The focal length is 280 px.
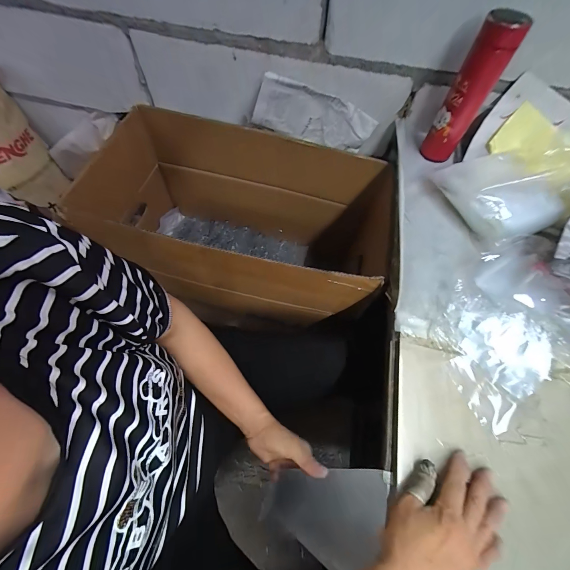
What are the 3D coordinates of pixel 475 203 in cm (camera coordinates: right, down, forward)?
(34.0, -14.7, 49.8)

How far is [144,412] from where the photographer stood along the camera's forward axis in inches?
10.41

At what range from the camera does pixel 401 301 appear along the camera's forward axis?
1.452ft

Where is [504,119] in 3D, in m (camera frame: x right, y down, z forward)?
(0.457, -0.345, 0.581)

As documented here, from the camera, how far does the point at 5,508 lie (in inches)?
6.57

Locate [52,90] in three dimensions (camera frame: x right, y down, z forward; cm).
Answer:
(-63.1, -52.9, 75.6)

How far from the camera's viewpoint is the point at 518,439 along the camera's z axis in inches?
14.02

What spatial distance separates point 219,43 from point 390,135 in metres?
0.438

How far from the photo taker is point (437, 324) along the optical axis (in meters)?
0.425

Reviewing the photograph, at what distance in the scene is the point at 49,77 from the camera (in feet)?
2.408

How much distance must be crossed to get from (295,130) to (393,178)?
10.73 inches

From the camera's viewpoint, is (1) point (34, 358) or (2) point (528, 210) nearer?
(1) point (34, 358)

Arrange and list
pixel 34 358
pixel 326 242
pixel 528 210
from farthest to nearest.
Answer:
1. pixel 326 242
2. pixel 528 210
3. pixel 34 358

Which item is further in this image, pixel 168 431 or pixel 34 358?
pixel 168 431

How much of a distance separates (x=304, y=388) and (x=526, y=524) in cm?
35.4

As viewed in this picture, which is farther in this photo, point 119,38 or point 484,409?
point 119,38

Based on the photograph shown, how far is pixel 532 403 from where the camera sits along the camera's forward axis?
14.82 inches

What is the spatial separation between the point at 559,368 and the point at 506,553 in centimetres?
25.6

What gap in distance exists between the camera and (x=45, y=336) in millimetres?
194

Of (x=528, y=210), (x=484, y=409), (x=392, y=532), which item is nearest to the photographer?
(x=392, y=532)

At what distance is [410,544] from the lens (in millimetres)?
269

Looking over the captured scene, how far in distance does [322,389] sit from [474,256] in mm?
371

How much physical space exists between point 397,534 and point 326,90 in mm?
759
